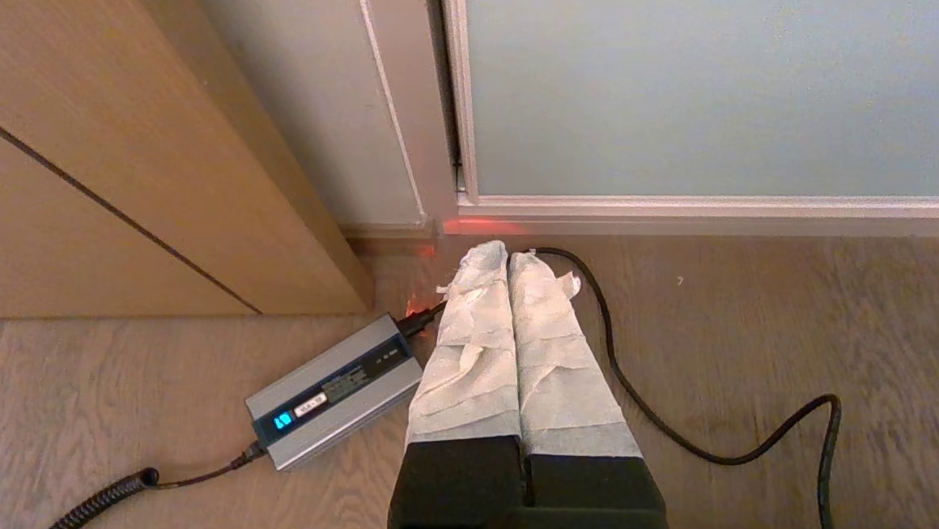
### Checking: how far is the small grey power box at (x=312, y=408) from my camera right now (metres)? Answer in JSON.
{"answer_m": 0.667}

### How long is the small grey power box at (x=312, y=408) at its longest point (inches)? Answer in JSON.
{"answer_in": 8.7}

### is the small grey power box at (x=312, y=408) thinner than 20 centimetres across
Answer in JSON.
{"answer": true}

